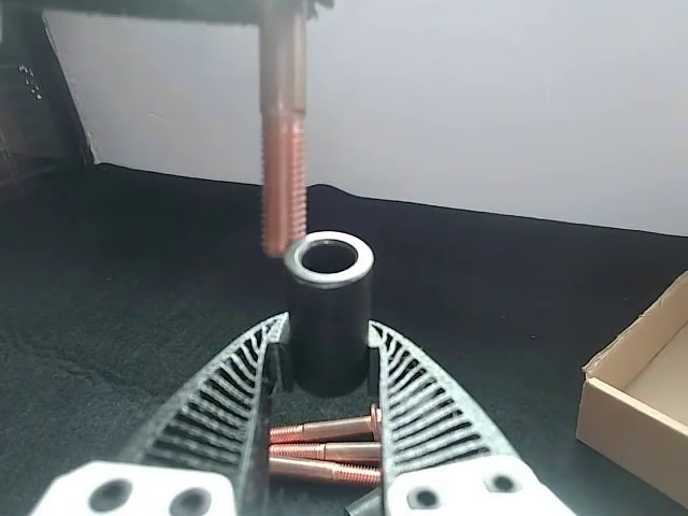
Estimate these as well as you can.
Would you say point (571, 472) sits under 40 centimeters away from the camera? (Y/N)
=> Y
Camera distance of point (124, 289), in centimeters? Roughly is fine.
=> Its depth is about 41 centimeters.
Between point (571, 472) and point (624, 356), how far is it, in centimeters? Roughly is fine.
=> About 6 centimeters, straight-line.
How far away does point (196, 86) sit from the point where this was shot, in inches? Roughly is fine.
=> 21 inches, roughly.
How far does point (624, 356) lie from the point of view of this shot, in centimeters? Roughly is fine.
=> It's 25 centimeters away.
